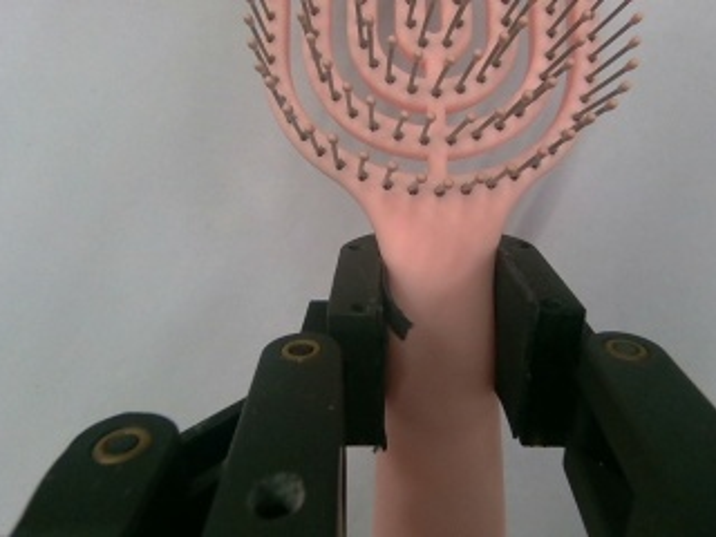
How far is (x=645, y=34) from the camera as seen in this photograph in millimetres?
141

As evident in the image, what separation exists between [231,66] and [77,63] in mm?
50

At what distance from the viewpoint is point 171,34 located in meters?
0.156

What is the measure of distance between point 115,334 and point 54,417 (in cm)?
3.2

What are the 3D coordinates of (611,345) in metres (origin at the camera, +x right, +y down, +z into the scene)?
(0.039, 0.012, 0.073)

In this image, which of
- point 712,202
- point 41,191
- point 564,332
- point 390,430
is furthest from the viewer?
point 41,191

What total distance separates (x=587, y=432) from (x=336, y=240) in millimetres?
94

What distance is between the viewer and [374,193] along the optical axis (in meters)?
0.091

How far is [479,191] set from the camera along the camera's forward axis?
8.9 centimetres

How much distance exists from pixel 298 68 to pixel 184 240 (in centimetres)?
8.2

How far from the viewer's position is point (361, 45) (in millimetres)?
86

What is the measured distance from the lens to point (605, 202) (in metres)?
0.141

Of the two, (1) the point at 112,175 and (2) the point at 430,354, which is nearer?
(2) the point at 430,354

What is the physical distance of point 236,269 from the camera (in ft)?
0.499

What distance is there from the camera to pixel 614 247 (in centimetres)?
14.1

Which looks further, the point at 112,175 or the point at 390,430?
the point at 112,175

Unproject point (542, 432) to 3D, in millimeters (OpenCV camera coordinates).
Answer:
(31, 28, 80)

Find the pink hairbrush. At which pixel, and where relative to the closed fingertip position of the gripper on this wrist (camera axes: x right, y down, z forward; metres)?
(437, 101), offset (-0.002, -0.032, -0.023)
